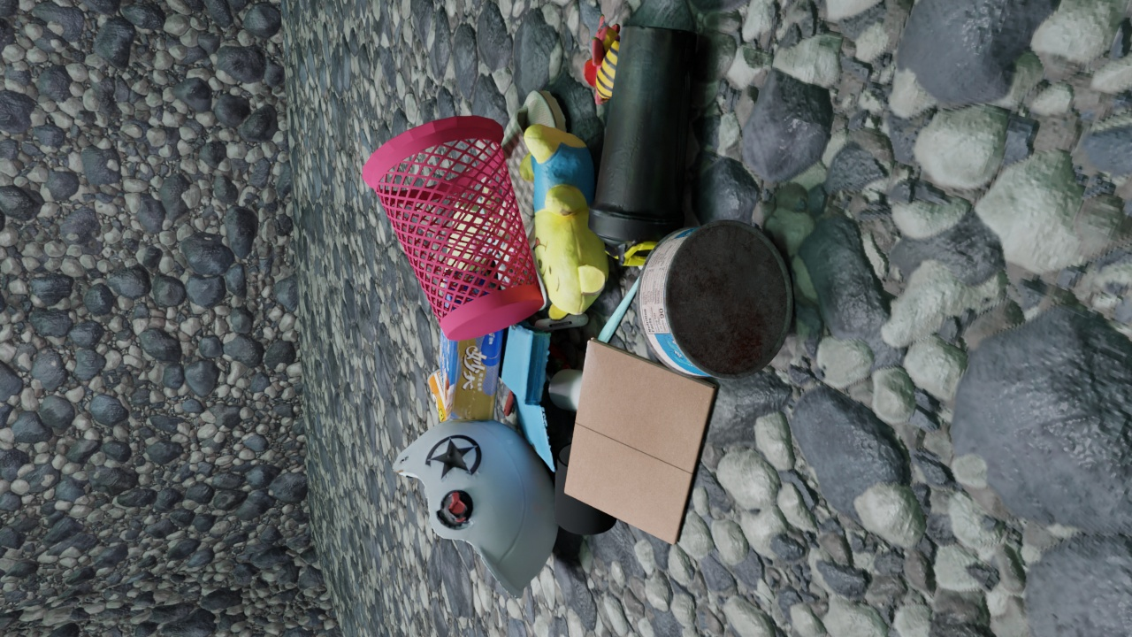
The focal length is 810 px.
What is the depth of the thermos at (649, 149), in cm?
77.8
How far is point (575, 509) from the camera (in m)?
0.97
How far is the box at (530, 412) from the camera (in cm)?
106.3
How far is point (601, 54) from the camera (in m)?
0.81
